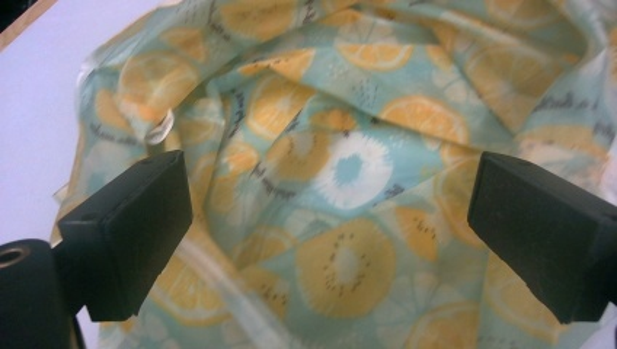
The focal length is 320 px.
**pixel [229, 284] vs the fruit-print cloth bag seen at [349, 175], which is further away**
The fruit-print cloth bag seen at [349, 175] is the farther one.

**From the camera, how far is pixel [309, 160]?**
Pixel [309, 160] sits about 18.1cm away.

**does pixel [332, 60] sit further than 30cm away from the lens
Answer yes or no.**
no

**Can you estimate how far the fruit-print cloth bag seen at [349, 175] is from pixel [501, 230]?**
Close to 10.5cm.

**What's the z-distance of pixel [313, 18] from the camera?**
Roughly 19.5cm.

